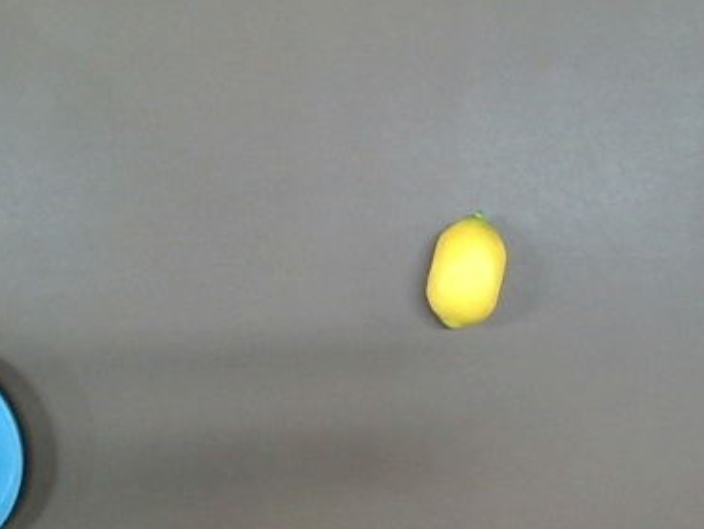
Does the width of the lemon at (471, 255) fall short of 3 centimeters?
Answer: no
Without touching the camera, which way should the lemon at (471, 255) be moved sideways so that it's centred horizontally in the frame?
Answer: left
